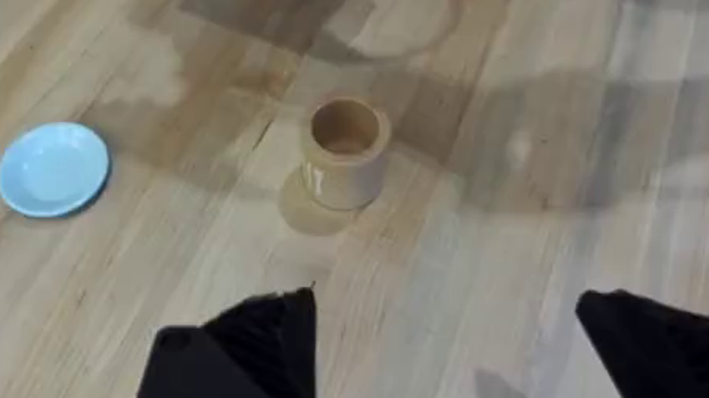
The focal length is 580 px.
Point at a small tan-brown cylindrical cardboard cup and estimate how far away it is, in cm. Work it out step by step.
Position in the image: (344, 130)
Edges: (346, 97), (346, 210)
Span in the image = 210 − 97 = 113 px
Actual span ≈ 7.5 cm
Distance from the camera = focal length × actual span ÷ span in the image = 580 × 7.5 ÷ 113 = 38.5 cm
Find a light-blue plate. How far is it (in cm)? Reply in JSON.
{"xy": [56, 160], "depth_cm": 42.5}
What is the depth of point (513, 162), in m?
0.422
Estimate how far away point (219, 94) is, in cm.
45.3
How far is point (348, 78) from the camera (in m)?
0.457
